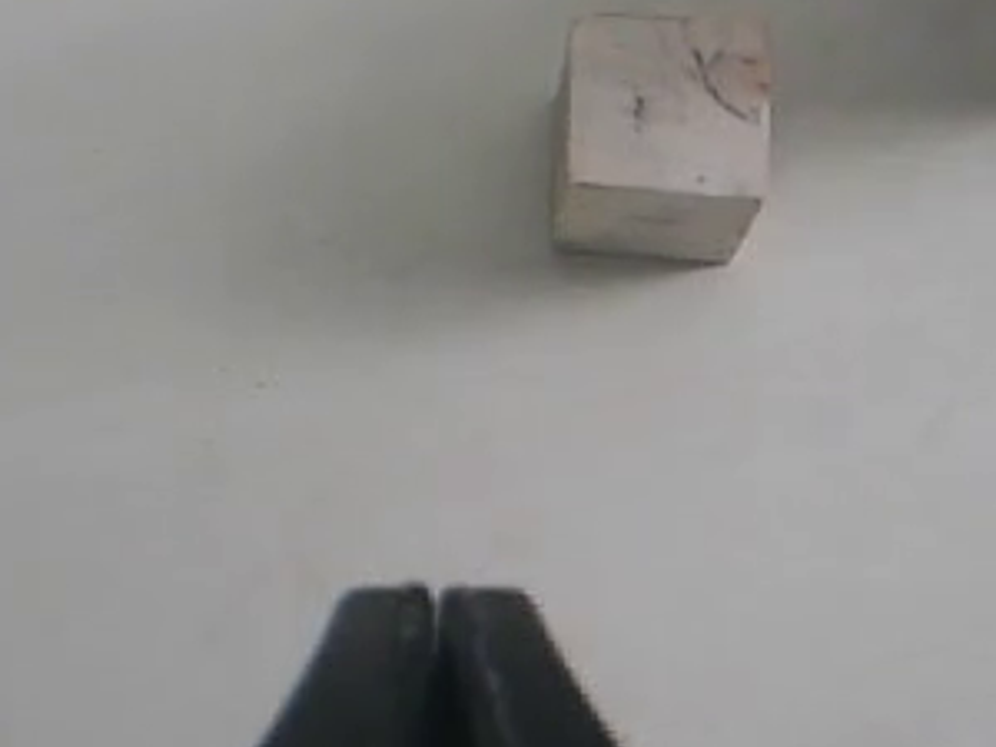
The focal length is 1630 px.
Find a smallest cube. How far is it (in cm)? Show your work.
Location: (662, 107)
Edges: (662, 18), (662, 257)
Span in pixels = 257 − 18 = 239 px
True span ≈ 5.0 cm
Depth = focal length × true span ÷ span in pixels = 1630 × 5.0 ÷ 239 = 34.1 cm
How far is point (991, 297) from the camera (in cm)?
35.4
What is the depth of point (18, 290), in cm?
35.4
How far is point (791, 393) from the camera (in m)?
0.347
